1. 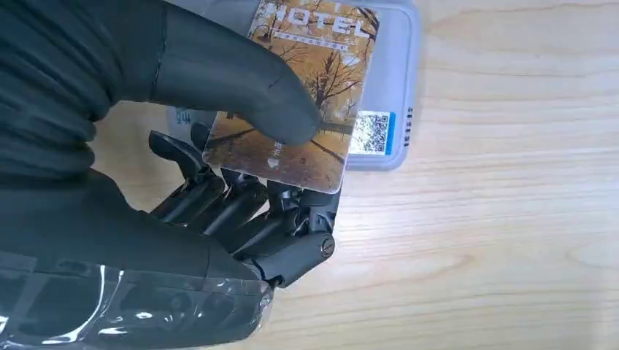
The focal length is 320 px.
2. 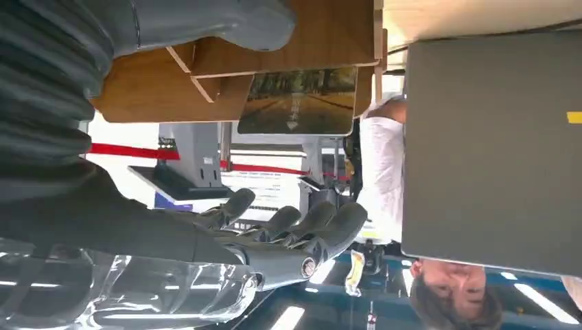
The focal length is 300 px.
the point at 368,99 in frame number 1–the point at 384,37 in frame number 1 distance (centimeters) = 3.2
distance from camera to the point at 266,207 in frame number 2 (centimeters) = 961.7
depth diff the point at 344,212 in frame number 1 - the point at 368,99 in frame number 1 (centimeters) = 3.8
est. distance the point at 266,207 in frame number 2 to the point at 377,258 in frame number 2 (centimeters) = 754.6
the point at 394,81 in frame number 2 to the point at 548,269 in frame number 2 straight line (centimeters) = 35.5
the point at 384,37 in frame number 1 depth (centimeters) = 16.1
